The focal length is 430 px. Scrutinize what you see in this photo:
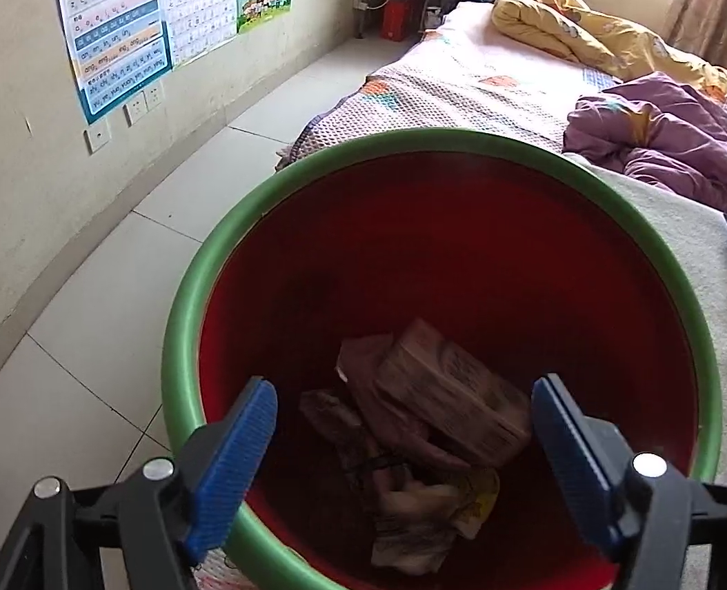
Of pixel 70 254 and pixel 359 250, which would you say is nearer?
pixel 359 250

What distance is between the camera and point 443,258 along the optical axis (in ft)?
0.852

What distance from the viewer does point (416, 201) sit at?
9.14 inches

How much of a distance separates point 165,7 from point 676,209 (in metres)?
1.450

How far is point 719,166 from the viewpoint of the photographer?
617 mm

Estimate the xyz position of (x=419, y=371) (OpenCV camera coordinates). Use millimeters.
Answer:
(38, 53, 288)

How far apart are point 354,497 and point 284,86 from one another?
2006 mm

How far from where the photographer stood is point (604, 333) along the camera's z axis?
215mm

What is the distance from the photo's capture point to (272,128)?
1654mm

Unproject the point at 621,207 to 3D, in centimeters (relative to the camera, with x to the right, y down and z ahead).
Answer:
(13.4, -4.5, 19.0)

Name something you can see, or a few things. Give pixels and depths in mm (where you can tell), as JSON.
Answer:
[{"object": "milk carton", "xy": [452, 391]}, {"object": "crumpled paper wrapper", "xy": [410, 522], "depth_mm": 256}, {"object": "white-covered table", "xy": [721, 322], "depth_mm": 220}]

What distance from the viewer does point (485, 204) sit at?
0.231 m

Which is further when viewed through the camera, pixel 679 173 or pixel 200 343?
pixel 679 173

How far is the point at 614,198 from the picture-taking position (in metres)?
0.191

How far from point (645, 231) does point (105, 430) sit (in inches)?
44.35

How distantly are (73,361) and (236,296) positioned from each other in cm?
112.3

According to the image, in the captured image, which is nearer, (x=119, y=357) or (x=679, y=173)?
(x=679, y=173)

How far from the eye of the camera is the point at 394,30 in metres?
2.278
